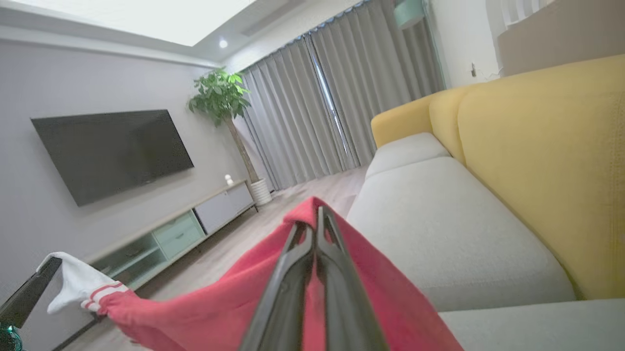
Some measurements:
> nearer the camera? the surface at (x=546, y=34) or the low cabinet @ (x=195, y=228)
surface at (x=546, y=34)
> Depth of the surface at (x=358, y=218) from the viewer (cm)? A rough figure will do.
100
> Compute the norm of the vector from the surface at (x=358, y=218) to the low cabinet @ (x=195, y=228). (Unit: cm) A rough figure will do.
193
> the camera and the surface at (x=451, y=93) less than 120 cm apart? Answer yes or no.
no
> What distance is there between the surface at (x=101, y=35) and the surface at (x=358, y=120) (cm)? A rough figure will do.
304
